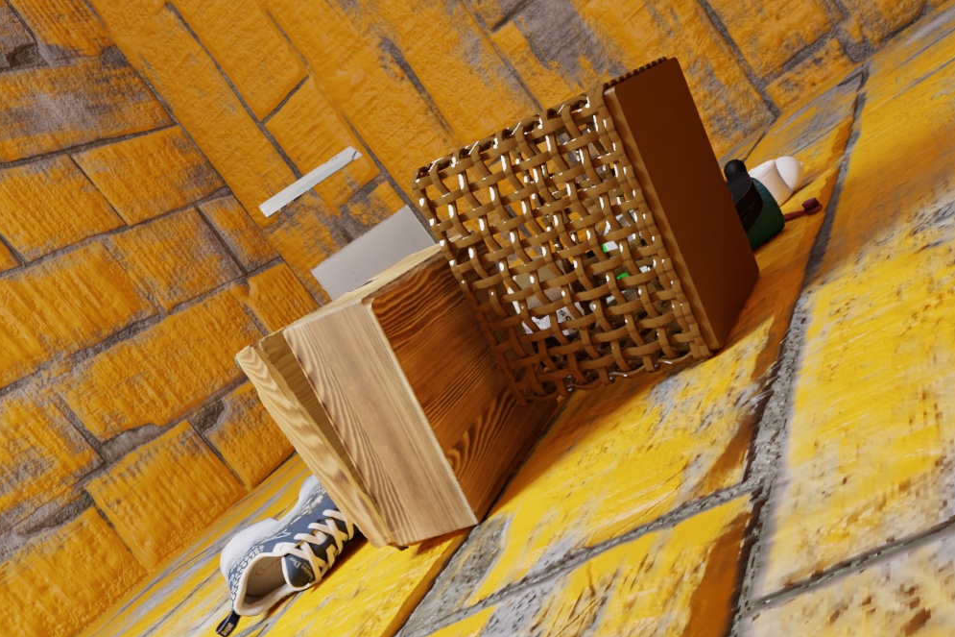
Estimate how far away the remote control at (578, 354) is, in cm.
105.0
